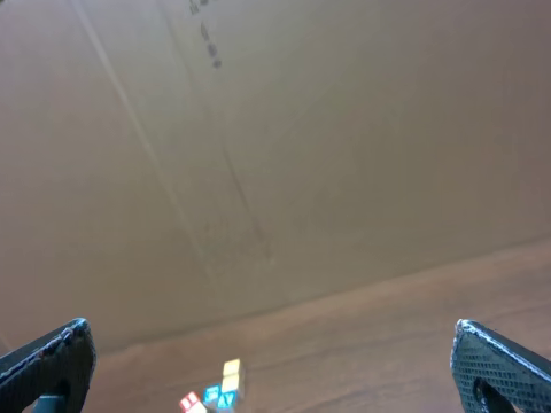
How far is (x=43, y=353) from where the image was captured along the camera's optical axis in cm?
7.4

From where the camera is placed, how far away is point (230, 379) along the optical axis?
2.145 ft

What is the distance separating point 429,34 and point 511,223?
0.392 m

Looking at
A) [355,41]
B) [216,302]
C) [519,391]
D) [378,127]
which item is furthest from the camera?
[216,302]

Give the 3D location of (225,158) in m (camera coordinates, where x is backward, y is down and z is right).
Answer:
(-0.711, -0.091, -0.095)

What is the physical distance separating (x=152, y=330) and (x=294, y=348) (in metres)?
0.382

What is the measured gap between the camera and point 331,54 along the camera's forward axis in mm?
624

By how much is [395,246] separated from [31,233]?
0.792 meters

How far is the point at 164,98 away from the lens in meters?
0.675

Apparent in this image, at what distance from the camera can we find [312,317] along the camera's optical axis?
77.4cm

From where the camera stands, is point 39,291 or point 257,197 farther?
point 39,291

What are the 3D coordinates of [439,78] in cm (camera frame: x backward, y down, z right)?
(-62.7, -21.6, 27.6)

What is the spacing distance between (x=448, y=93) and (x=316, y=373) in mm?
530

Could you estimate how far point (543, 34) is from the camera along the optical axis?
0.589 metres

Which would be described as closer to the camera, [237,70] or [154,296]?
[237,70]

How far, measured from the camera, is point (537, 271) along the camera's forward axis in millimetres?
662

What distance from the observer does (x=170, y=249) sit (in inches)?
31.54

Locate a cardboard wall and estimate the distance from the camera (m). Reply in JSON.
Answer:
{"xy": [286, 149], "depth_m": 0.695}
